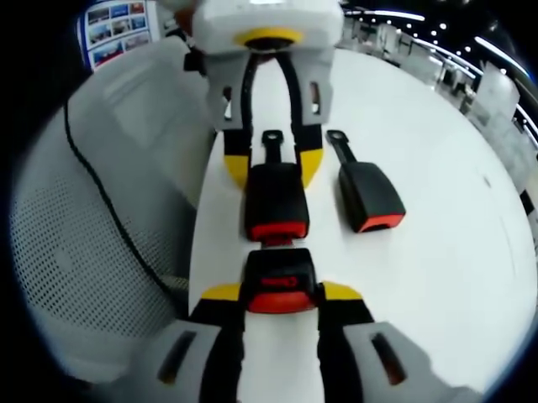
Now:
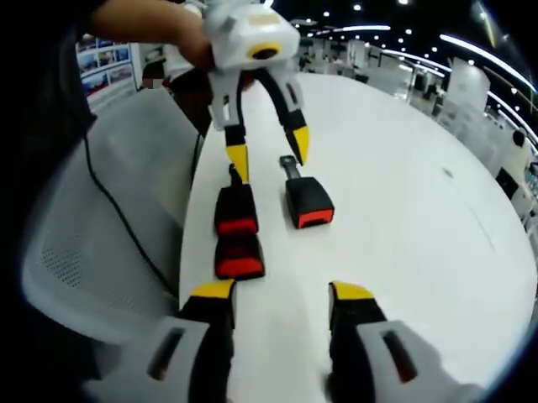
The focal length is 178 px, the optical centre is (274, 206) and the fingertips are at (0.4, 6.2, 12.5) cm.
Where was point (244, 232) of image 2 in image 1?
[287, 234]
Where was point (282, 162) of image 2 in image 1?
[329, 137]
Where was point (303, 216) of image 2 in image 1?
[372, 219]
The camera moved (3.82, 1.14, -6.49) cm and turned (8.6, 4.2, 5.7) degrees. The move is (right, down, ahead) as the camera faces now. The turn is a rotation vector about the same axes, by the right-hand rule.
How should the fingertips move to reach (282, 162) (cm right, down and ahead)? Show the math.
Same point in image 1: (329, 137)
Lens distortion: too large to triangulate
Depth by eye ≈ 30.1 cm
Right of the camera = (x − centre x) × depth / focal length = (282 − 274) × 30.1 / 178 = 1.4 cm
Down from the camera = (y − centre y) × depth / focal length = (162 − 206) × 30.1 / 178 = -7.4 cm
Offset = (right, down, depth) − fingertips = (1.4, -7.4, 30.1) − (0.4, 6.2, 12.5) = (1.0, -13.6, 17.6) cm
Would closing now pinch that exact spot? no
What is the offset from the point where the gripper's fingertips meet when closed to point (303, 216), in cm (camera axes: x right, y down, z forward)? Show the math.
Same point in image 1: (372, 219)
Lens distortion: too large to triangulate
Depth by eye ≈ 20.0 cm
Right of the camera = (x − centre x) × depth / focal length = (303 − 274) × 20.0 / 178 = 3.3 cm
Down from the camera = (y − centre y) × depth / focal length = (216 − 206) × 20.0 / 178 = 1.1 cm
Offset = (right, down, depth) − fingertips = (3.3, 1.1, 20.0) − (0.4, 6.2, 12.5) = (2.9, -5.1, 7.5) cm
Would closing now pinch that exact spot? no
